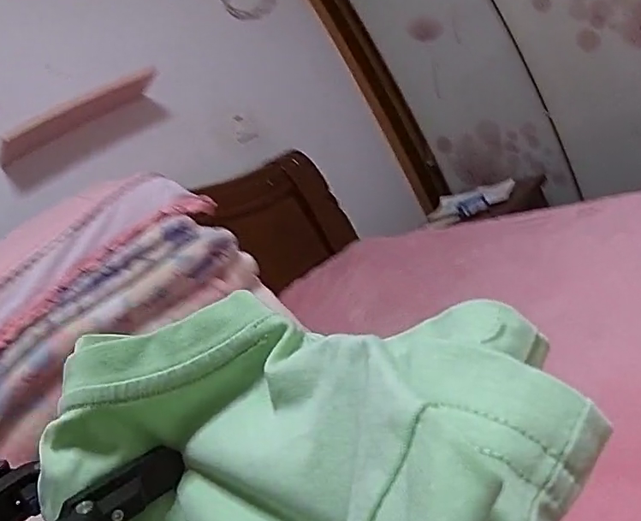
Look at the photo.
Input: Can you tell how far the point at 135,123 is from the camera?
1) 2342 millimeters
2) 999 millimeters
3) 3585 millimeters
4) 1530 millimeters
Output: 4
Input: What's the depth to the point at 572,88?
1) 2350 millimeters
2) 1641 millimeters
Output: 2
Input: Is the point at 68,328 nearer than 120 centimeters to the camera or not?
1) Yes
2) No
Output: 1
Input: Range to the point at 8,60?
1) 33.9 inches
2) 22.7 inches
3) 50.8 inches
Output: 3
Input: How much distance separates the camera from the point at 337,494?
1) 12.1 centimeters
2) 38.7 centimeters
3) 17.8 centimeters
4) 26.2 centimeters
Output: 1
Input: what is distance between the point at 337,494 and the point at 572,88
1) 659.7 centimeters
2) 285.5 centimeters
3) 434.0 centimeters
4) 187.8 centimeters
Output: 4
